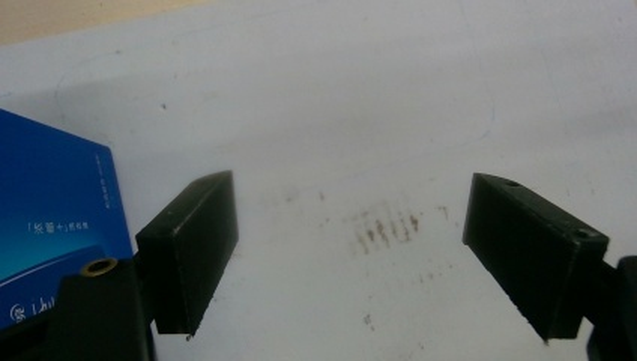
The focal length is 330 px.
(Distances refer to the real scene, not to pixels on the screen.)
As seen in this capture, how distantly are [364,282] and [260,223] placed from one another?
0.375 ft

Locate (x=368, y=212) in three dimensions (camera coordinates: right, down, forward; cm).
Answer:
(4.9, 3.1, 31.9)

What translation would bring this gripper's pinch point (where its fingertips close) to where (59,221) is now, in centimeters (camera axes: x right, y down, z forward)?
(-18.0, 1.9, 9.9)

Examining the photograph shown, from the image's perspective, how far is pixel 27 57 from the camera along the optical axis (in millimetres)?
305

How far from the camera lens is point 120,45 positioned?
1.026 feet

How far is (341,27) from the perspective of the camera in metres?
0.331

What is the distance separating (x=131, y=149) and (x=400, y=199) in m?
0.262

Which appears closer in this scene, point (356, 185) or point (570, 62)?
point (356, 185)

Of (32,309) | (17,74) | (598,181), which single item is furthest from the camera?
(598,181)

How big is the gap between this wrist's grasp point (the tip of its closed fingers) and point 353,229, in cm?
20.8

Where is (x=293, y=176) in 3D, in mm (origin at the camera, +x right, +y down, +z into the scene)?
(-24, -4, 316)

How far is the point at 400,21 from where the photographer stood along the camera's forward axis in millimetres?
336

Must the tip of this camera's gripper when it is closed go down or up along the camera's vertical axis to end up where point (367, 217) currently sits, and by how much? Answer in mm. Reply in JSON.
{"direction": "down", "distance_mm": 28}

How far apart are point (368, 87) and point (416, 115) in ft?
0.183

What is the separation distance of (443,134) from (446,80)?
5.7 cm

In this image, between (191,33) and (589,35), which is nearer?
(191,33)

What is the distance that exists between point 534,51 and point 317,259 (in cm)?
31.5

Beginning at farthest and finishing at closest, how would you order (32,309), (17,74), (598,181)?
(598,181) → (17,74) → (32,309)

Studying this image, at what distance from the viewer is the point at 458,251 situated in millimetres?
323

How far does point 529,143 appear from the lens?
33.7cm

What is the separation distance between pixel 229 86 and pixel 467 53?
9.76 inches

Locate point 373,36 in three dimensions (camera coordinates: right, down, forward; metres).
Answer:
(0.056, -0.147, 0.333)

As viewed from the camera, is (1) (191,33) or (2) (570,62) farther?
(2) (570,62)

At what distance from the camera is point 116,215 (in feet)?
0.933

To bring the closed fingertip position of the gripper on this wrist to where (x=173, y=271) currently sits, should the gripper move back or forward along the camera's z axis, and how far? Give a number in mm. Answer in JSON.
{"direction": "back", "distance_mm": 45}

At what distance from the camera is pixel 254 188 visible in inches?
12.29

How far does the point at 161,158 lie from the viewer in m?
0.307
